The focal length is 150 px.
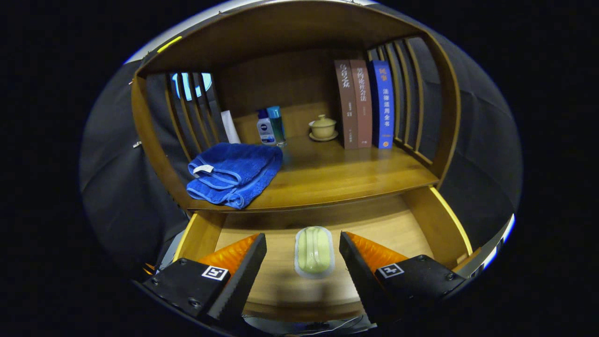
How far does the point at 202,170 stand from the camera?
0.27 metres

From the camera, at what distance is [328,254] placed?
24.1 cm

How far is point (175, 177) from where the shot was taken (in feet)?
0.77

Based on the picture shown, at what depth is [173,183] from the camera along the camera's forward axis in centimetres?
23.0

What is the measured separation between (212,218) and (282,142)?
1.055ft

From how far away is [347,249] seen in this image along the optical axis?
0.376 feet

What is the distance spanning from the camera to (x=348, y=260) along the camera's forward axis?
10.7cm

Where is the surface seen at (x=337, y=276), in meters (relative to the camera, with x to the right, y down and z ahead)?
(0.062, 0.211, 0.212)

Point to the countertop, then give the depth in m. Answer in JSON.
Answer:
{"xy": [336, 175], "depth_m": 0.292}

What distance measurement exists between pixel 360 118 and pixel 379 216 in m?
0.27

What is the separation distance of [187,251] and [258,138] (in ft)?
1.55

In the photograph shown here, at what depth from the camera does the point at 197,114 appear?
1.038ft

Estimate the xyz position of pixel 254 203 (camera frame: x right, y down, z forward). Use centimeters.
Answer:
(-8.4, 5.7, 25.5)

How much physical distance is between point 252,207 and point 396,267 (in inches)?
9.15

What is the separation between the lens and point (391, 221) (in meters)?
0.29

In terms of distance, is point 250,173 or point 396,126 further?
point 396,126

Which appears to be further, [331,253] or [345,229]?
[345,229]

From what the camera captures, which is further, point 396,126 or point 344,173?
point 396,126

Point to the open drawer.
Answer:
(435, 224)
